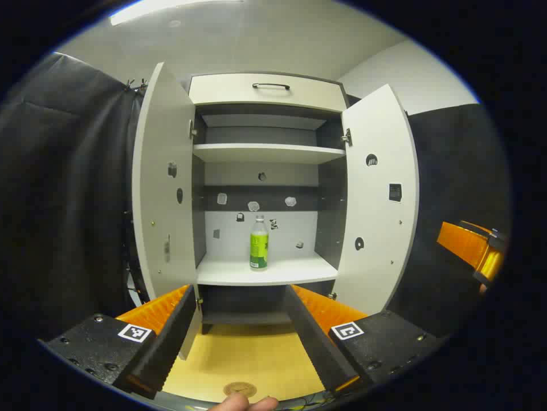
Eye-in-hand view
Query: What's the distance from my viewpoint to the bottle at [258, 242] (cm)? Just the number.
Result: 57.2
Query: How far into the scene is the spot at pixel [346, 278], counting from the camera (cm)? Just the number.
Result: 47.7
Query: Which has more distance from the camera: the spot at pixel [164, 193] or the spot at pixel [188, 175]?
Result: spot at pixel [188, 175]
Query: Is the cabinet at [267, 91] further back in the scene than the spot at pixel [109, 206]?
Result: No
